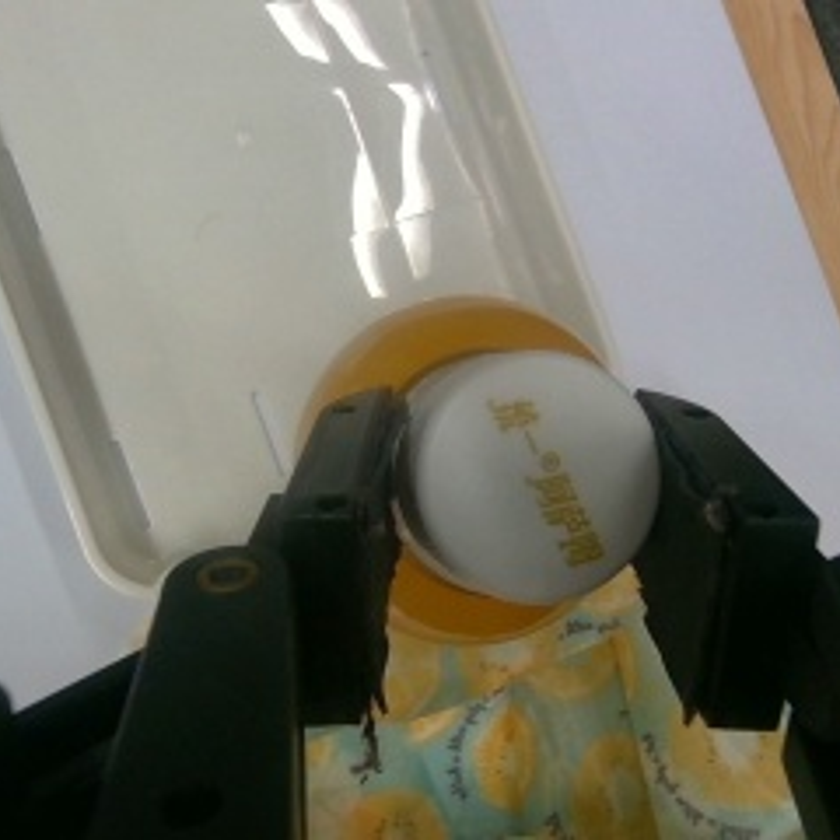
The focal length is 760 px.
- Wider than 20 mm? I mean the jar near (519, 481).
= yes
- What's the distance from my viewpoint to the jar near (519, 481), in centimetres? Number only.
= 8.8
